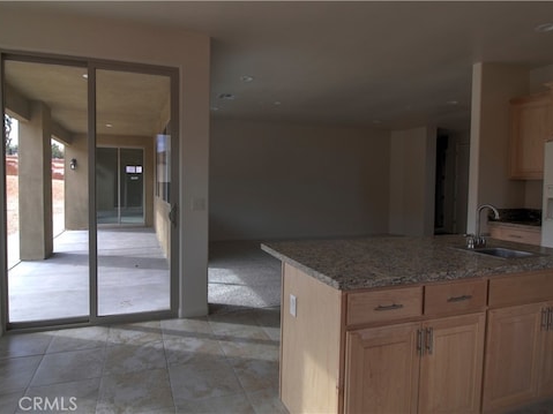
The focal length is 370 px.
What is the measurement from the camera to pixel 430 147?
28.9 ft

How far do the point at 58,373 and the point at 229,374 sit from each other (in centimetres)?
116

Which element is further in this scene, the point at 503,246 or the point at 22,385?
the point at 503,246

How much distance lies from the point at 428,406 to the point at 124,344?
2207 mm

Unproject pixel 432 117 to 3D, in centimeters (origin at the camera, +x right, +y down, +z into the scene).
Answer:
(310, -181, 777)

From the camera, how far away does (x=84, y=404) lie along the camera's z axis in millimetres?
2087

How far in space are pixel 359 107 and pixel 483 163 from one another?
296cm

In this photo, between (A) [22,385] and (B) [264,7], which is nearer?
(A) [22,385]

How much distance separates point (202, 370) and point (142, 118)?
7.91ft

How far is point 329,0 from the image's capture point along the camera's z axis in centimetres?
284

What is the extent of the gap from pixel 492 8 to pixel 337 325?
9.41 ft

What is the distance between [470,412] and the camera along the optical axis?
2.03m

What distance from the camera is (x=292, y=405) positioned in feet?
6.80

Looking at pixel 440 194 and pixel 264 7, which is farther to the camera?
pixel 440 194

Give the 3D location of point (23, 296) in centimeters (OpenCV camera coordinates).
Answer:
(-264, 94, 366)

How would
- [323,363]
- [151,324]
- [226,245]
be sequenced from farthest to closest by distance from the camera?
[226,245], [151,324], [323,363]

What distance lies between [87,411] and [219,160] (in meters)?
6.36

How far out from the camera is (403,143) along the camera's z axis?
9.44 metres

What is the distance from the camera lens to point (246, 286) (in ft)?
15.3

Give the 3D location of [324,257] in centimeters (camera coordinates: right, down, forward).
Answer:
(26, 28, 205)

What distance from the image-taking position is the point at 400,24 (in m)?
3.31

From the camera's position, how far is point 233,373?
8.33ft

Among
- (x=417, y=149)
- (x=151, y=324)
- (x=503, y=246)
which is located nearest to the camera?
(x=503, y=246)
